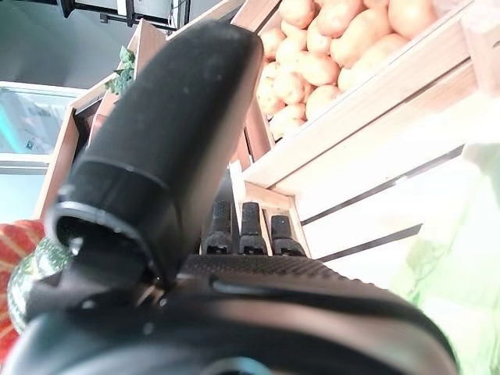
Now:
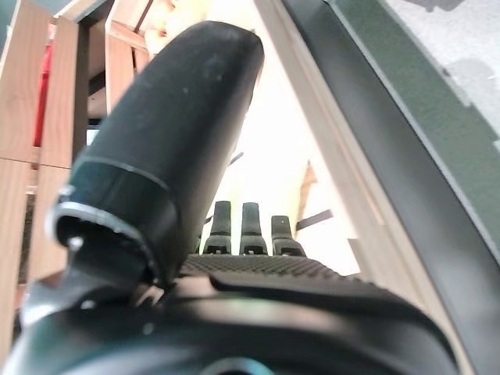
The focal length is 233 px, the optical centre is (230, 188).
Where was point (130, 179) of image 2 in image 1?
on the gripper
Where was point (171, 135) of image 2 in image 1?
on the gripper
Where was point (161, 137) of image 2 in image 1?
on the gripper
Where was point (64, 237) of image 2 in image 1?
on the gripper
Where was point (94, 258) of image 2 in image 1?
on the gripper
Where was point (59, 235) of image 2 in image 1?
on the gripper
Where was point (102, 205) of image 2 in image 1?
on the gripper
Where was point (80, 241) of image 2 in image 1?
on the gripper
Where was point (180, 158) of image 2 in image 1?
on the gripper
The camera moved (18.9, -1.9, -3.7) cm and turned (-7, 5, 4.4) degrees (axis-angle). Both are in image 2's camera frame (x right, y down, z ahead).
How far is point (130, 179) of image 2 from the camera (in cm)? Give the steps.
Match in image 1: it moves with the camera, so can't triangulate
Depth by eye ≈ 5.4 cm
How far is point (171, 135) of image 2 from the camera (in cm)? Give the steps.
Match in image 1: it moves with the camera, so can't triangulate
Depth by eye ≈ 6.2 cm
